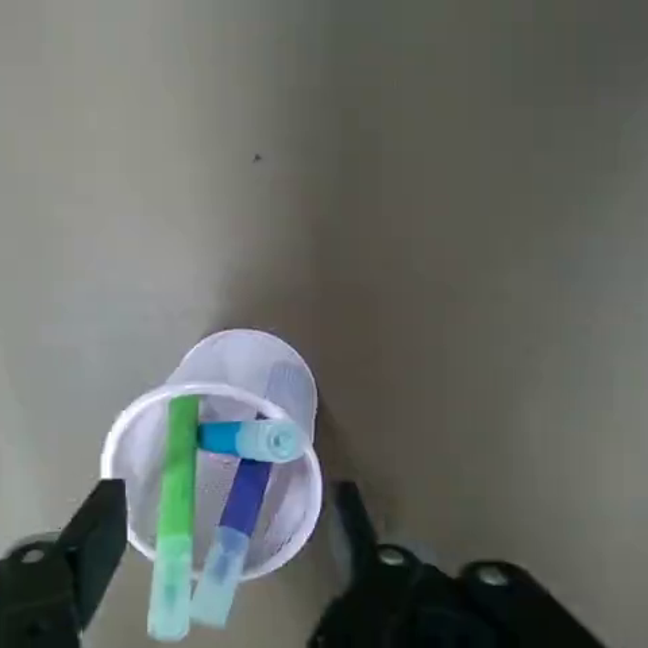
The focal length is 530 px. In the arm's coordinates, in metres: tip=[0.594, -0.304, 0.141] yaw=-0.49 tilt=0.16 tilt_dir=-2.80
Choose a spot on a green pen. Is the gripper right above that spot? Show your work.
Green pen: at (172, 566)
Where the gripper would land: (250, 436)
Error right in the picture ≈ -0.030 m
Error up in the picture ≈ -0.051 m
Picture right, in the arm's axes = (cos(yaw), sin(yaw)) = (cos(-0.49), sin(-0.49)) = (0.882, -0.471)
Picture up, in the arm's axes = (-sin(yaw), cos(yaw)) = (0.471, 0.882)
Move = error right × picture right + error up × picture up = -0.030 × (0.882, -0.471) + (-0.051) × (0.471, 0.882) = (-0.050, -0.031) m
New position = tip + move = (0.594, -0.304) + (-0.050, -0.031) = (0.544, -0.335) m
Distance to move = √((-0.050)² + (-0.031)²) = 0.059 m
Lined up (within 0.02 m)? 0.059 ≥ 0.02, so no
